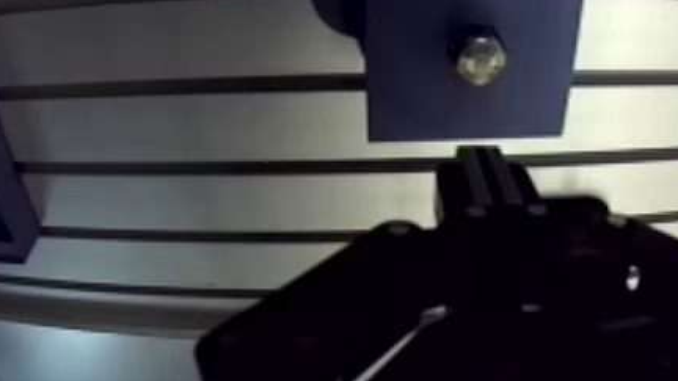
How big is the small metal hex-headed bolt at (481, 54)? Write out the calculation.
Real span ≈ 1.6 cm
Edge pixels: (481, 36), (481, 85)
Apparent span = 85 − 36 = 49 px
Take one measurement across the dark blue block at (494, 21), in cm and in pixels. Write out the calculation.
Real span ≈ 7.2 cm
Edge pixels: (366, 21), (578, 21)
Apparent span = 578 − 366 = 212 px
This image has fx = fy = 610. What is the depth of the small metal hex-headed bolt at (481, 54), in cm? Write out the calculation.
Distance from the camera = focal length × real span ÷ apparent span = 610 × 1.6 ÷ 49 = 19.9 cm
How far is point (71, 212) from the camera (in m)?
0.327
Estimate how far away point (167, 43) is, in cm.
27.3
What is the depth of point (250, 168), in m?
0.318
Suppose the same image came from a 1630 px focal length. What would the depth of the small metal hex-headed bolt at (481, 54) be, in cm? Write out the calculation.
Distance from the camera = focal length × real span ÷ apparent span = 1630 × 1.6 ÷ 49 = 53.2 cm
